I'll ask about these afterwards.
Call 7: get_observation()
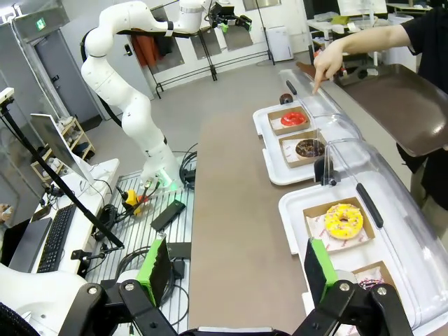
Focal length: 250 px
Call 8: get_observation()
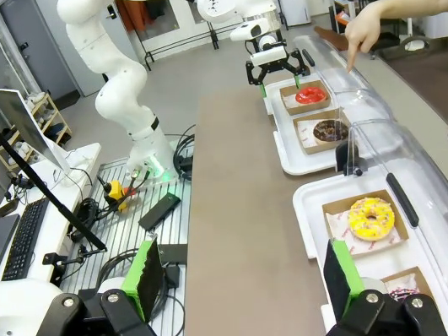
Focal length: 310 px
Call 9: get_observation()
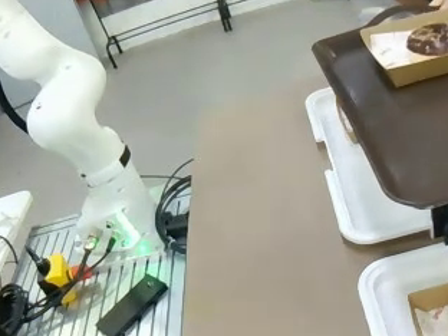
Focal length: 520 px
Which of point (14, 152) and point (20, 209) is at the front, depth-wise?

point (20, 209)

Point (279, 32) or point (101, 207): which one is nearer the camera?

point (101, 207)

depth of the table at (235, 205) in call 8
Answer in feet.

2.4

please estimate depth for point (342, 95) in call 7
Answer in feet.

8.7

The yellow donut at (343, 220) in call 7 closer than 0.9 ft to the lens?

No

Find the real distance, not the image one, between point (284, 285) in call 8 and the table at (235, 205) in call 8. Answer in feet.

0.8

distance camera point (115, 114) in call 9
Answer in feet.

11.5

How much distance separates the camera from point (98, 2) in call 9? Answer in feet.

13.1

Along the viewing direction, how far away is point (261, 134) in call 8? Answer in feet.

2.9

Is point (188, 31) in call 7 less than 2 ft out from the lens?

No

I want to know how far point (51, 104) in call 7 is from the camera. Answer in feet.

10.3

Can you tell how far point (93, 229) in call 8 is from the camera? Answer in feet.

3.3

